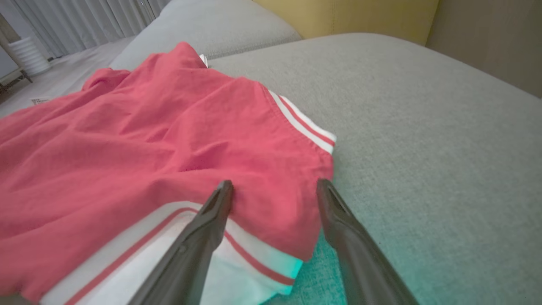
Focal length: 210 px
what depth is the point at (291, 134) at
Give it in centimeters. 14.3 cm
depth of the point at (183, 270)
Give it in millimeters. 63 mm
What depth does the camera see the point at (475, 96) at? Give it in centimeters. 18.2 cm
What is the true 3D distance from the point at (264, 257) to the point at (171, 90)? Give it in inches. 6.2 in
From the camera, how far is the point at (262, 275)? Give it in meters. 0.096 m
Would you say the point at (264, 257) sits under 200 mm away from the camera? yes
